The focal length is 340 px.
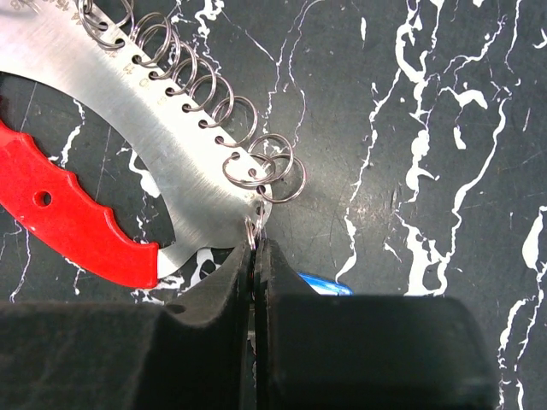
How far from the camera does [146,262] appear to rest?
0.482 feet

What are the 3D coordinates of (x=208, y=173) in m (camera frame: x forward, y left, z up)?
(0.149, 0.029, 0.015)

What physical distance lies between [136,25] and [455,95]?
0.151 metres

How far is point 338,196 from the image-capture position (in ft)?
0.511

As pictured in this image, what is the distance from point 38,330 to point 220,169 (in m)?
0.118

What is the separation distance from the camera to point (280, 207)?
6.06 inches

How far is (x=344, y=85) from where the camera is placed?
0.155 m

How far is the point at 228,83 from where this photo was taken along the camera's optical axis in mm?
151

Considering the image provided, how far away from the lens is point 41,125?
14.6cm

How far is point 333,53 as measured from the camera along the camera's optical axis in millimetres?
155

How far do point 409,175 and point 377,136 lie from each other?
0.024m

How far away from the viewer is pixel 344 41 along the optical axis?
15.5 centimetres

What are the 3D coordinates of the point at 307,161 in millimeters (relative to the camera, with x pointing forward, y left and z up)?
(155, -15, 22)

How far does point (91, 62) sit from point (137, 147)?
0.041m

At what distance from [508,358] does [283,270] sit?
0.454 feet

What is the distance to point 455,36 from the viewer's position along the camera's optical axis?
0.159m

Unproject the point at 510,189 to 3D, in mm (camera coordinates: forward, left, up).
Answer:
(162, -115, 9)

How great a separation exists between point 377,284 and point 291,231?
0.048 m
